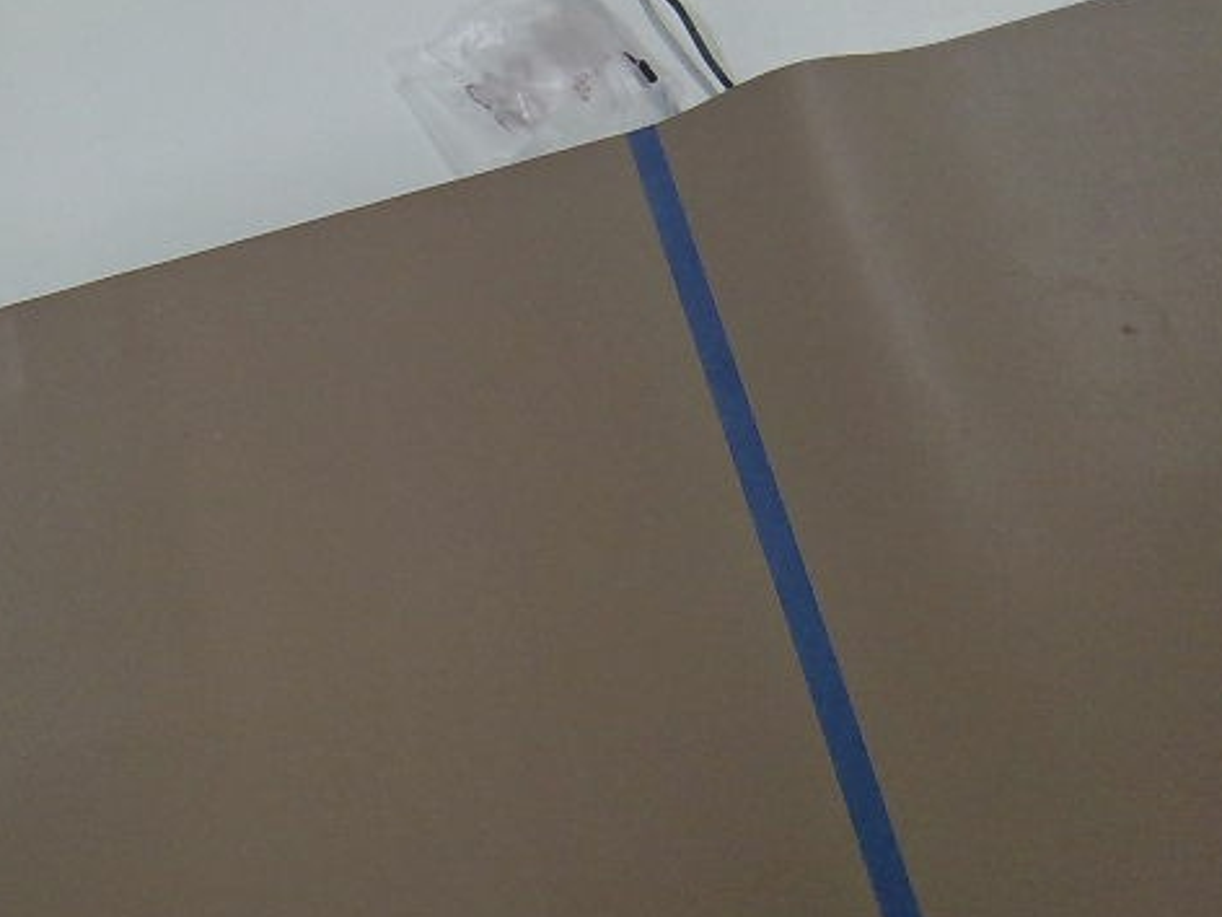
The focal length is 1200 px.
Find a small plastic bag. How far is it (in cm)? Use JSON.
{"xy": [532, 73], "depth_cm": 54.6}
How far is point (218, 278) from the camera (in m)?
0.427
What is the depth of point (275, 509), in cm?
39.7
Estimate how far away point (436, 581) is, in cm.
38.1
